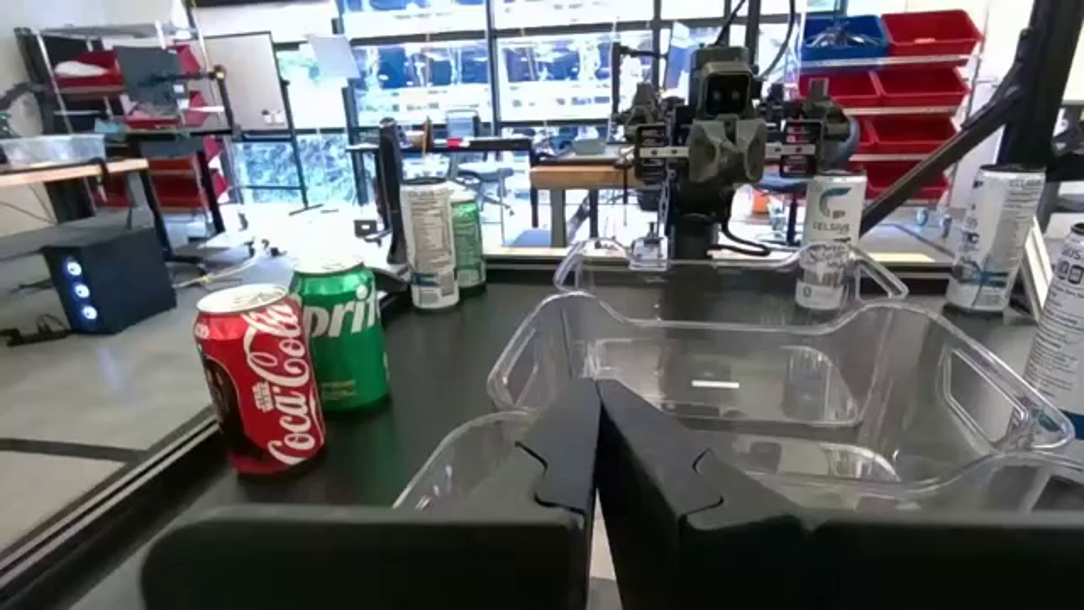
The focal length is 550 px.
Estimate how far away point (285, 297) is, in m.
0.362
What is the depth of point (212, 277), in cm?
309.8
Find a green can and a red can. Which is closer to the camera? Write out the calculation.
Green can: pixel (341, 332), depth ≈ 41.8 cm
Red can: pixel (259, 373), depth ≈ 34.9 cm
Compare the depths: 34.9 < 41.8
Closer to the camera: red can
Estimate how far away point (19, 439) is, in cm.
169.9
